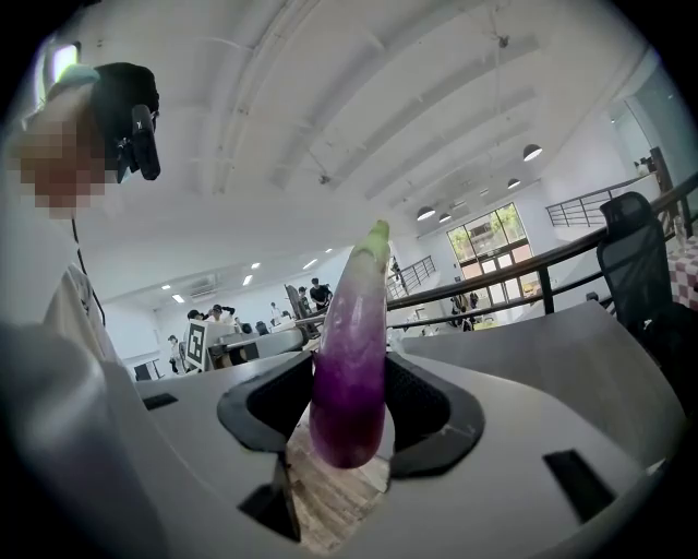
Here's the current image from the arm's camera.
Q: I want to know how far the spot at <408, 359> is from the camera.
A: 7.9 centimeters
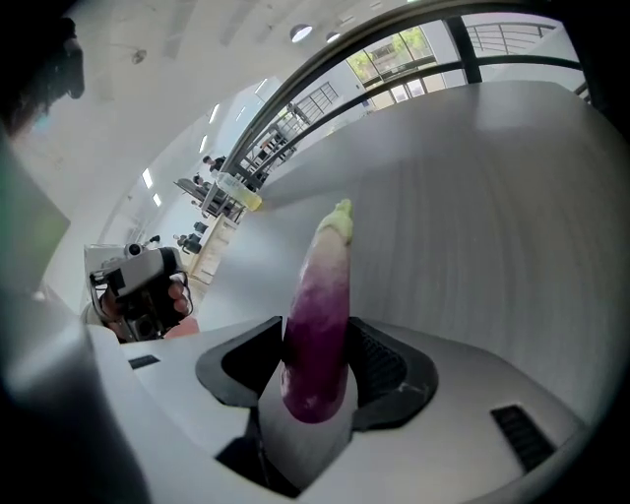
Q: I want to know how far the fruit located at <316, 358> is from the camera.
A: 7.7 centimeters
